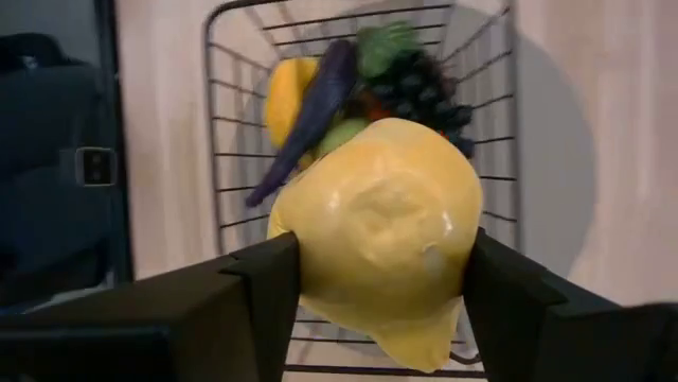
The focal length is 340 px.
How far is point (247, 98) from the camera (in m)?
0.394
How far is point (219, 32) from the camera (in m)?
0.398
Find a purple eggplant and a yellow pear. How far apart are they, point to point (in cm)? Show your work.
Purple eggplant: at (314, 103), depth ≈ 29.1 cm
Yellow pear: at (377, 230), depth ≈ 9.3 cm
Difference across the image ≈ 9.1 cm
Depth difference = 29.1 − 9.3 = 19.8 cm
Total distance = √(difference across the image² + depth difference²) = √(9.1² + 19.8²) = 21.8 cm
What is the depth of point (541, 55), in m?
0.337
